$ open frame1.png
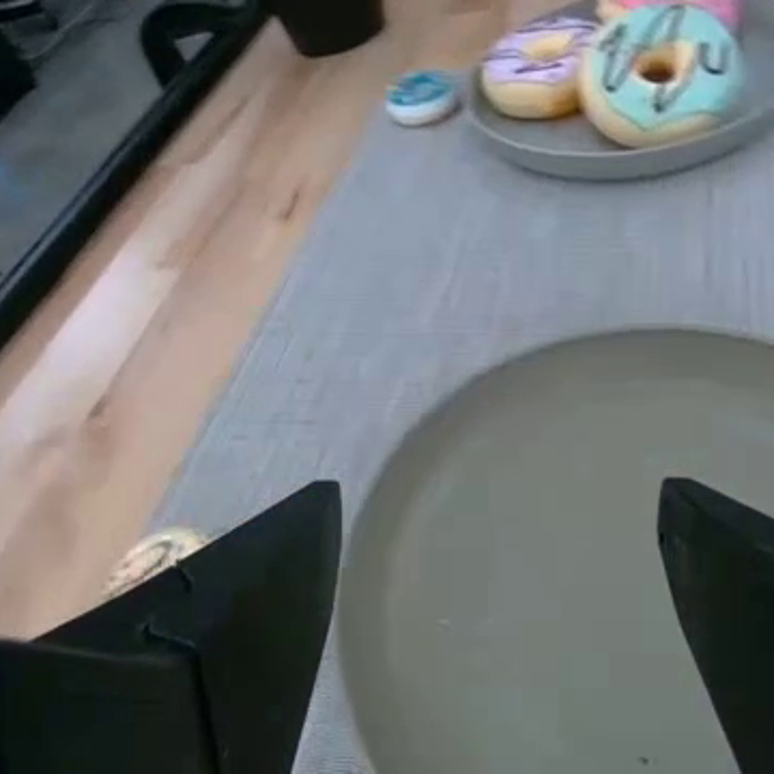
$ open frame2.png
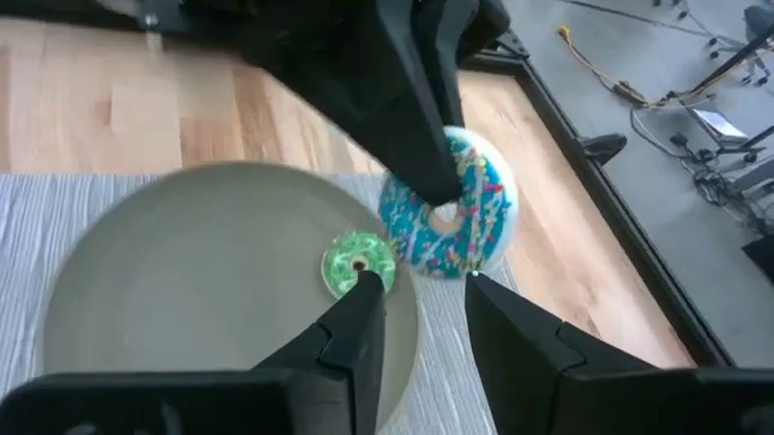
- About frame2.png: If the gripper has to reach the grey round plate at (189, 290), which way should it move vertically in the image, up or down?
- down
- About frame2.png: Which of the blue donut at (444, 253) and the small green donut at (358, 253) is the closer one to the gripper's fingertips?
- the blue donut
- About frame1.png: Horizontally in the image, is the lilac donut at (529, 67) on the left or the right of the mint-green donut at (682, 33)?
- left
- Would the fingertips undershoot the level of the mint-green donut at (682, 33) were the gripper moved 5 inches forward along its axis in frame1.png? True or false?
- true
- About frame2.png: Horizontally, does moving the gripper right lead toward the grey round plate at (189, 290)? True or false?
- false
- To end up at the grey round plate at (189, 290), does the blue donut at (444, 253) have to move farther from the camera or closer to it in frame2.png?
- farther
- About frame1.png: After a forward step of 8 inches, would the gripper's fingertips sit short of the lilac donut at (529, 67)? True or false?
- true
